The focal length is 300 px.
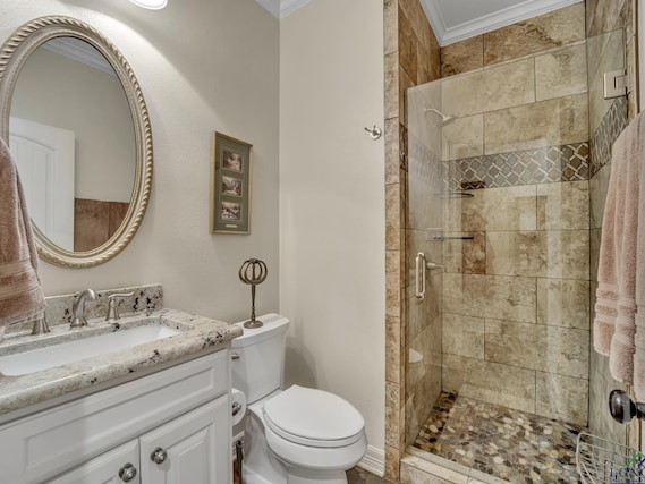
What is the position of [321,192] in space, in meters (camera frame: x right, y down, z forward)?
(-0.01, -0.31, 1.88)

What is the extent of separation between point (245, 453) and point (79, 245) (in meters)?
1.24

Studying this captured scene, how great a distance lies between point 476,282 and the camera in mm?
2060

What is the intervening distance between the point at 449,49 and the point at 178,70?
200cm

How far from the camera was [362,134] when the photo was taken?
1709mm

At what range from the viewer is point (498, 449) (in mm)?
1627

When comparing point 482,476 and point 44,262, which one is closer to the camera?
point 44,262

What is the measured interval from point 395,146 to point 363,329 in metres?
1.01

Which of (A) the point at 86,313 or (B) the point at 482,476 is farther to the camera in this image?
(B) the point at 482,476

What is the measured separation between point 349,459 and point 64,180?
1543 mm

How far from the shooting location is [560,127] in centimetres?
175

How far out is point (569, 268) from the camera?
177cm

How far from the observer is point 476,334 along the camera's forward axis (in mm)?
2052

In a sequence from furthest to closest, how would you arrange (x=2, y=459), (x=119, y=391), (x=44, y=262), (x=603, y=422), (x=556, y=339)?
(x=556, y=339) → (x=603, y=422) → (x=44, y=262) → (x=119, y=391) → (x=2, y=459)

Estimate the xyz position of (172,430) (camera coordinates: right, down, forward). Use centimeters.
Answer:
(-45, 57, 92)

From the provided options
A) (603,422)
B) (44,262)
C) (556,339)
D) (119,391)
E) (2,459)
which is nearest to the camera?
(2,459)

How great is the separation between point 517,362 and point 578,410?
0.38 meters

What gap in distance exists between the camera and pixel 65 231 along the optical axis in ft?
3.82

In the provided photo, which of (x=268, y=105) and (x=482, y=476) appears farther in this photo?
(x=268, y=105)

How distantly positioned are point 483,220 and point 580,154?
0.62m

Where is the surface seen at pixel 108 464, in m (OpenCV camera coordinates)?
(-0.55, 0.57, 0.79)

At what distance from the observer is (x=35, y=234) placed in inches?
43.0

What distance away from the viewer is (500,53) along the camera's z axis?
2.17 metres
